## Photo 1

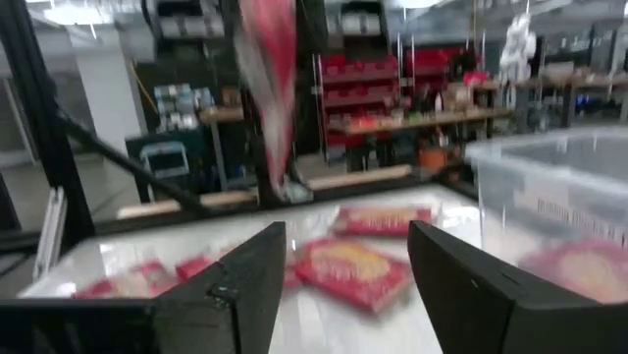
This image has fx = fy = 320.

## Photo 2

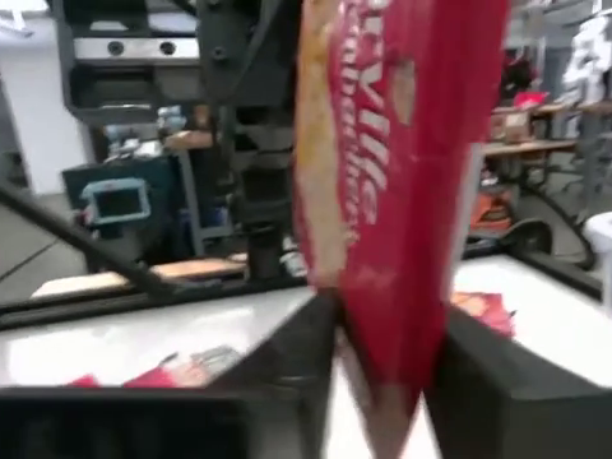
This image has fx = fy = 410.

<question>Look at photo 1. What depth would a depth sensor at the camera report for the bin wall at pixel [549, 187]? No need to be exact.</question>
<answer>25cm.</answer>
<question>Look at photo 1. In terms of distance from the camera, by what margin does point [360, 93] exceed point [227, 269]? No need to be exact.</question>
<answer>402cm.</answer>
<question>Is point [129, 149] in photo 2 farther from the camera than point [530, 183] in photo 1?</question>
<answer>Yes.</answer>
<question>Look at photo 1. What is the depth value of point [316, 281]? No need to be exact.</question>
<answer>36cm.</answer>
